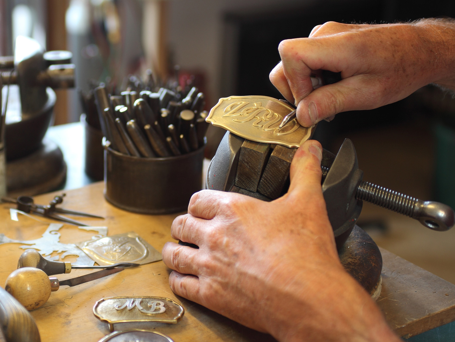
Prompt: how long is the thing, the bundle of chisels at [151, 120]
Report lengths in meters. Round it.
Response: 0.13 meters

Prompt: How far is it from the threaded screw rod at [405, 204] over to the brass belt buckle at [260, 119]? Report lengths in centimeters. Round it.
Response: 14 centimeters

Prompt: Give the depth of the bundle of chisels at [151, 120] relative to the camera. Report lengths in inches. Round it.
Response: 27 inches

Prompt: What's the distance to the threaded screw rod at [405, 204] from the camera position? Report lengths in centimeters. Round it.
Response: 54 centimeters

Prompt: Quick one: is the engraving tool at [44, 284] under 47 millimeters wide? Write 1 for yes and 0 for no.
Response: 1

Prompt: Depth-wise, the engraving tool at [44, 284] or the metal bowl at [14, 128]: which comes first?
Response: the engraving tool

